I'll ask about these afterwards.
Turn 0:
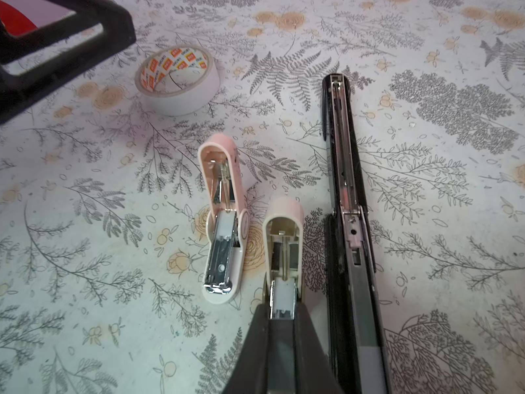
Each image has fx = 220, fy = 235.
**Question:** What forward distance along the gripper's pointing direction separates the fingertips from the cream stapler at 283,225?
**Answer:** about 1.6 in

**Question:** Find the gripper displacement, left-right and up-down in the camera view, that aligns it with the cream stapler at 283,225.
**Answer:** right 0.1 in; up 0.6 in

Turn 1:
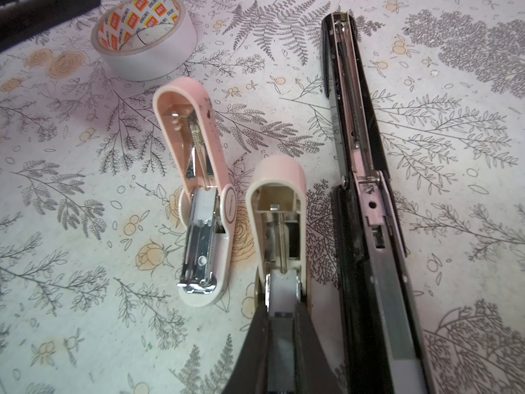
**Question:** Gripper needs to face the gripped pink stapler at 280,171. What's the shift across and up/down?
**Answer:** right 0.0 in; up 2.3 in

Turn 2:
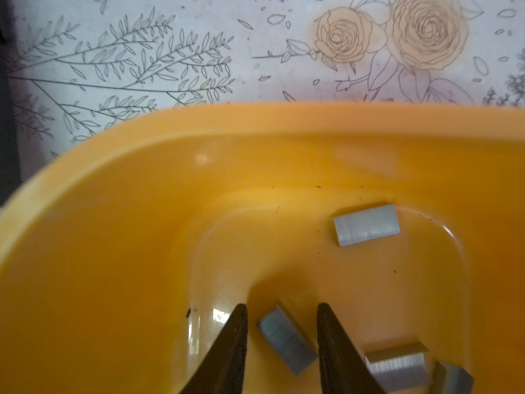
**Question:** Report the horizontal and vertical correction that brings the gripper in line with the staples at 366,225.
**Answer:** right 1.5 in; up 1.3 in

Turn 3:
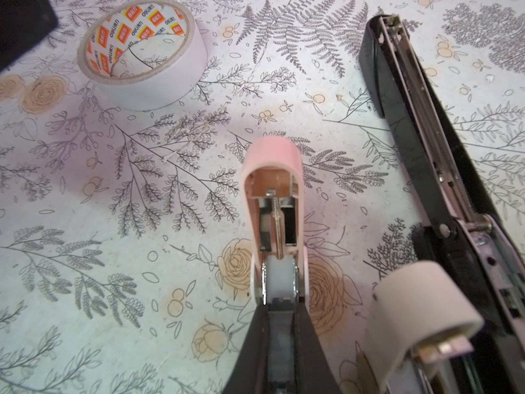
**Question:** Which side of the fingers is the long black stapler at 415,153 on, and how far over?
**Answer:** right 3.0 in

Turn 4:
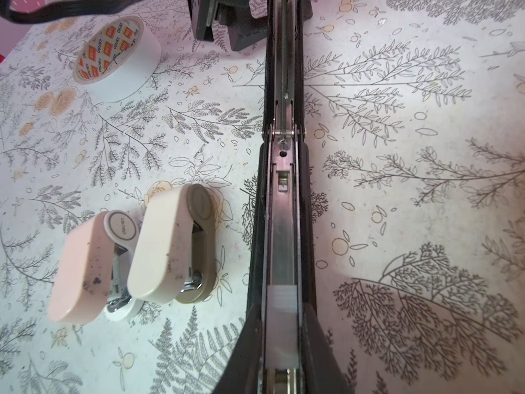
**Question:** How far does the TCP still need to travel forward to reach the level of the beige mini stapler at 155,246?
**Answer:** about 1.1 in

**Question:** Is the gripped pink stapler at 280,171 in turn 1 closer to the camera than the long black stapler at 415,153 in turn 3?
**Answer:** yes

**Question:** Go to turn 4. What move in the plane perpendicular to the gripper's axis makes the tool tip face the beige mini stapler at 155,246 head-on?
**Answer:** left 2.5 in; up 0.5 in

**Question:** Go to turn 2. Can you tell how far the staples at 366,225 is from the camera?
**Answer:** about 3.8 in

